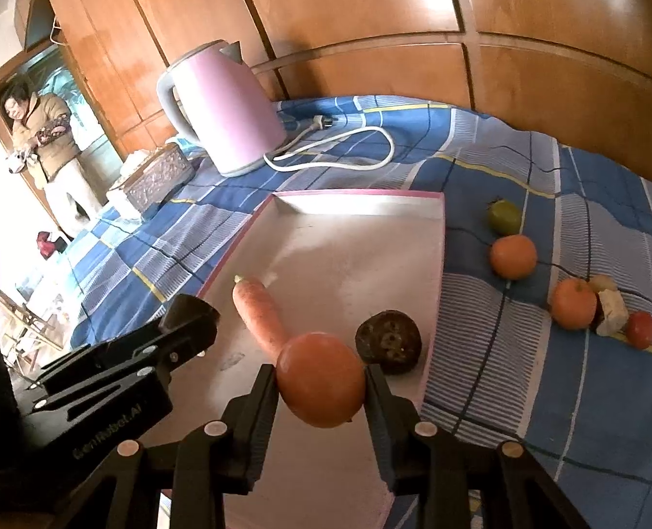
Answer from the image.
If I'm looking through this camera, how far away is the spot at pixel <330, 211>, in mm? I'd say 317 mm.
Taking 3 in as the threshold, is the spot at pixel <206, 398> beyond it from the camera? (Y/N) Y
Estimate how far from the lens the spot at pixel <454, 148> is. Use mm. 330 mm.
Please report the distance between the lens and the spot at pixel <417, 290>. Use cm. Looks like 22.3 cm.
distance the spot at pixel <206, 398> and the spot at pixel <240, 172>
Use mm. About 387 mm.
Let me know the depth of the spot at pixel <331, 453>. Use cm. The spot at pixel <331, 453> sits about 15.3 cm away.
